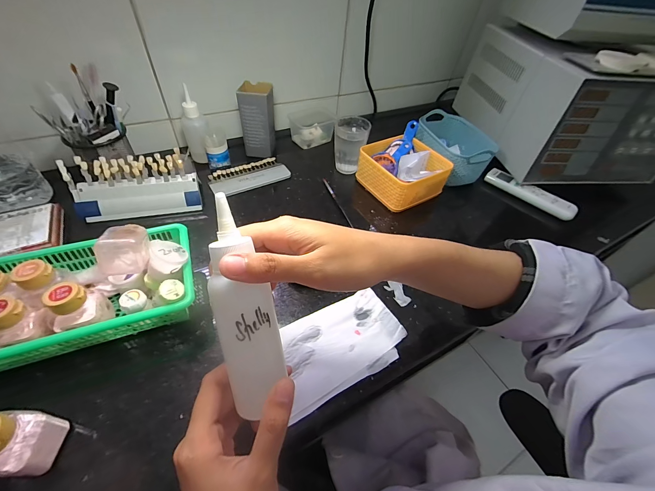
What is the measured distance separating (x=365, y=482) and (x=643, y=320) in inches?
14.10

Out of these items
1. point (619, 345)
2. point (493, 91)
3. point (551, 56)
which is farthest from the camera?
point (493, 91)

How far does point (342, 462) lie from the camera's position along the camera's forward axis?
0.410 m

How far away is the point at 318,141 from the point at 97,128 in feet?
1.363

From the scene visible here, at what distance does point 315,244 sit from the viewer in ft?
0.640

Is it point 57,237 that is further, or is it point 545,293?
point 57,237

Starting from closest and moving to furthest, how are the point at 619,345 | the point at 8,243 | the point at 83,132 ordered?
the point at 619,345
the point at 8,243
the point at 83,132

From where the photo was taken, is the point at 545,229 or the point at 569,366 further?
the point at 545,229

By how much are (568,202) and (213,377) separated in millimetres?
685

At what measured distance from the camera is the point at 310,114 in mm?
695

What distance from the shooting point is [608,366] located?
217 millimetres

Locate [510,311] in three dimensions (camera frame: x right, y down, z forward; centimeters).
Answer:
(16.0, 5.8, 25.1)

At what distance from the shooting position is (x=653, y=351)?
0.212 m

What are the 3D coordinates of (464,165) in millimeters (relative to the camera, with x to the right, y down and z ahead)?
(267, -156, 560)

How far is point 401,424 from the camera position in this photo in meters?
0.480

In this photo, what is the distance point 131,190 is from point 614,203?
98.9cm

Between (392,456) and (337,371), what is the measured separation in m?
0.244

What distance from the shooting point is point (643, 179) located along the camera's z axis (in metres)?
0.620

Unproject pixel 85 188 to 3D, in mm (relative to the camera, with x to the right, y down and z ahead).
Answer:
(-366, -86, 432)

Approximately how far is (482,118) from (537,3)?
0.220 meters

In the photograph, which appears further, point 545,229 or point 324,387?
point 545,229

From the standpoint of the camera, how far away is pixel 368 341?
35.1 cm

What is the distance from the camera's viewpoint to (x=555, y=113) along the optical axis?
1.638ft
